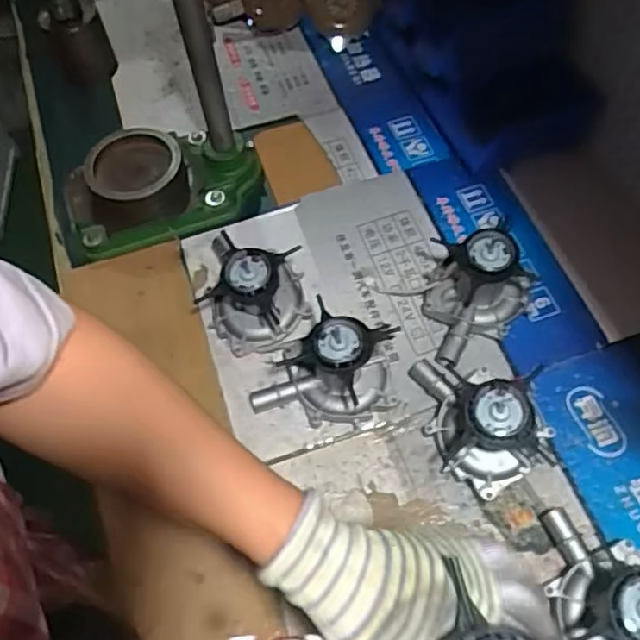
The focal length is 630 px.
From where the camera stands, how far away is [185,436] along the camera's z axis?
34.8cm

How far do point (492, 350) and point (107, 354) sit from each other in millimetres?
498

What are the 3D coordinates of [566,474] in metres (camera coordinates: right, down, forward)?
(0.257, 0.162, 0.655)

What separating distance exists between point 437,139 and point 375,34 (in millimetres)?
211

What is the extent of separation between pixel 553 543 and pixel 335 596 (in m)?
0.369

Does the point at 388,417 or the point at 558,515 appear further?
the point at 388,417

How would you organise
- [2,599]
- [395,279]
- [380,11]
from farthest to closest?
[380,11] → [395,279] → [2,599]

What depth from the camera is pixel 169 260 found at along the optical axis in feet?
2.705

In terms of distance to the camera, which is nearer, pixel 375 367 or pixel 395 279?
pixel 375 367

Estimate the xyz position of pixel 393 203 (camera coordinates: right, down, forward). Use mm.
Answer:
(97, -153, 828)

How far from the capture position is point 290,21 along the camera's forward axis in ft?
3.308

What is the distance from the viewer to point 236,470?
1.158 ft

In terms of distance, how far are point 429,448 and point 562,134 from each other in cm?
45.0

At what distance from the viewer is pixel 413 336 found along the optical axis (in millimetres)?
739

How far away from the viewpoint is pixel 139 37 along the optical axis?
1.062 metres

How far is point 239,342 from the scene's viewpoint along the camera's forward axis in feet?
2.419

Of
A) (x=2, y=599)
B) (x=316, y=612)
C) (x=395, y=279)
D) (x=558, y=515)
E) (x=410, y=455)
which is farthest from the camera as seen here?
(x=395, y=279)

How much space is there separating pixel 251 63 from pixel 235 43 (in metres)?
0.060

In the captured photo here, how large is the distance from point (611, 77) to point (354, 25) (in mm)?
394

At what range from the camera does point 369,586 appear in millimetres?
330

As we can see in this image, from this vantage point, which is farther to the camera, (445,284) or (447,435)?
(445,284)

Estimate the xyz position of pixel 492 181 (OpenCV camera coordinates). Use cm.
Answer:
(22.9, -18.4, 83.4)

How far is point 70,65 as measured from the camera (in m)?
0.729
